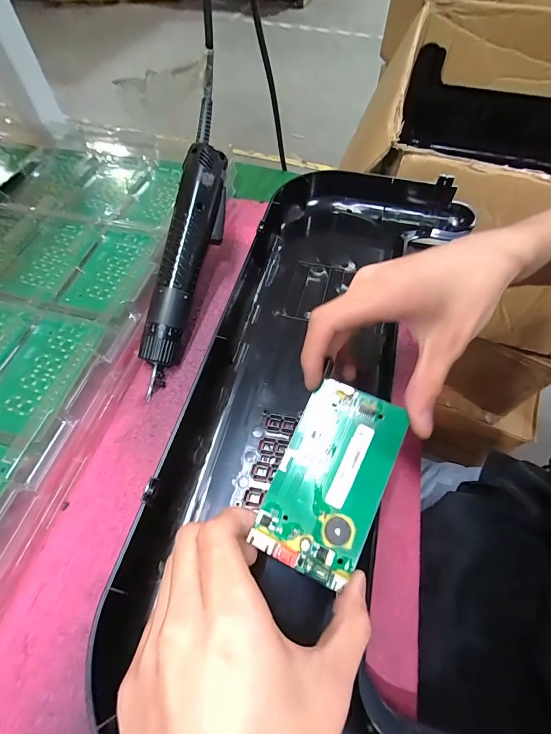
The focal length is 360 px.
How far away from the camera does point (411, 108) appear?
0.81 m

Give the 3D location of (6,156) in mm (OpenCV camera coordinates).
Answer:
(-324, -254, 433)

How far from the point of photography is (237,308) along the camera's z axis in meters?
0.34

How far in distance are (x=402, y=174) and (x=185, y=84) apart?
277 millimetres

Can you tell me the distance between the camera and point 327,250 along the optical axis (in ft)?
1.29

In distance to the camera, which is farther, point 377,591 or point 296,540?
point 377,591

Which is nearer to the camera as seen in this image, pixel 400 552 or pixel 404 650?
pixel 404 650

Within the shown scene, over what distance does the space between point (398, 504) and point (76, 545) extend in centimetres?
22.3

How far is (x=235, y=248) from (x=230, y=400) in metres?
0.18

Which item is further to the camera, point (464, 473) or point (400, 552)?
point (464, 473)

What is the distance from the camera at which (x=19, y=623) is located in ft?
0.72

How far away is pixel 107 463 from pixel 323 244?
0.30 meters

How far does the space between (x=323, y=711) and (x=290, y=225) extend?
1.294ft

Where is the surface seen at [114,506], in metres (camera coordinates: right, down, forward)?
(-0.114, 0.099, 0.255)

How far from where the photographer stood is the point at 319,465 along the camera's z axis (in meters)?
0.21

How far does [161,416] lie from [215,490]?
3.03 inches

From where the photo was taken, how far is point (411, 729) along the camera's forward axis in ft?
0.59

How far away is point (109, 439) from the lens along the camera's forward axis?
280 mm

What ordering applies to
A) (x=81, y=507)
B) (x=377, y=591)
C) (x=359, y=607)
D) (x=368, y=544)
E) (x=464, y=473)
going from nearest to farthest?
(x=359, y=607) → (x=368, y=544) → (x=377, y=591) → (x=81, y=507) → (x=464, y=473)

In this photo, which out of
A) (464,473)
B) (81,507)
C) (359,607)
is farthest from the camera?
(464,473)

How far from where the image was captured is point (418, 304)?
202mm

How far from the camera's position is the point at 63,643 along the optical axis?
213 mm

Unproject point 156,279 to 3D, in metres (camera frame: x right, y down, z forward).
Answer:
(-0.100, -0.074, 0.303)
